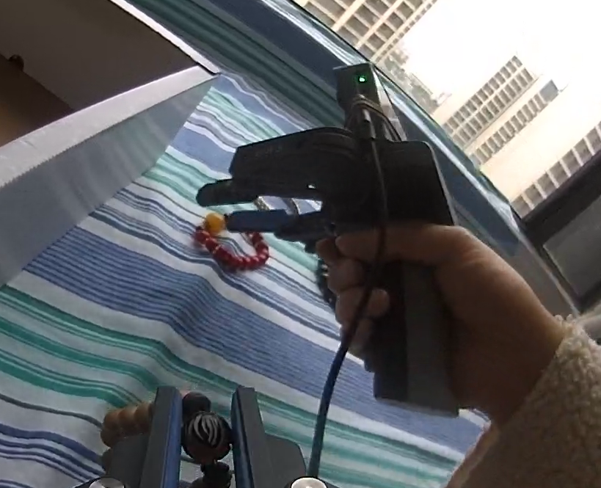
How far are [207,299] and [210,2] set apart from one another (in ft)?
1.756

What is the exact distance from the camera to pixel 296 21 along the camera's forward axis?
0.699 m

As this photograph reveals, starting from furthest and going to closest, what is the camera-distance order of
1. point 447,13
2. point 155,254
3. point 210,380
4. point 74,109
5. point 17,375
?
point 447,13
point 74,109
point 155,254
point 210,380
point 17,375

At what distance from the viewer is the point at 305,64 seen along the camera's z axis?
72.7cm

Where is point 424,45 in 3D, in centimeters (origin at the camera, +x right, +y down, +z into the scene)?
(29.6, -44.4, 92.9)

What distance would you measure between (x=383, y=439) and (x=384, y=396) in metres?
0.166

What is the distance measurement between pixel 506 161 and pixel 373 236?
3.575ft

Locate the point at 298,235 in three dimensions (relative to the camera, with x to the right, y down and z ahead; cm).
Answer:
(-0.2, -0.7, 34.4)

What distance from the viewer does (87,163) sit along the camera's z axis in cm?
19.5

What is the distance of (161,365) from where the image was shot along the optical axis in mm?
241

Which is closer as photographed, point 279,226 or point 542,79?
point 279,226

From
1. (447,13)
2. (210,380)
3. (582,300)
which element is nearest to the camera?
(210,380)

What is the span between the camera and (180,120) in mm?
323

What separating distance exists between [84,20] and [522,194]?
123.1 cm

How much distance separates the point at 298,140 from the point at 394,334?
116mm

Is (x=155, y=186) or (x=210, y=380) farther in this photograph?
(x=155, y=186)

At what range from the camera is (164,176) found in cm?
36.6

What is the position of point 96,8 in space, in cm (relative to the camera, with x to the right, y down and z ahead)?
(-14.5, -18.7, 28.9)

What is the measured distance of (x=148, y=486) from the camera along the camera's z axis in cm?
6.9

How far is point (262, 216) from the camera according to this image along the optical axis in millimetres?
353

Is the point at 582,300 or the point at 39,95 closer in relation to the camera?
the point at 39,95

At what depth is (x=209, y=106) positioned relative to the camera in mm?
522

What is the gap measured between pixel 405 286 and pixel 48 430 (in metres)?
0.188
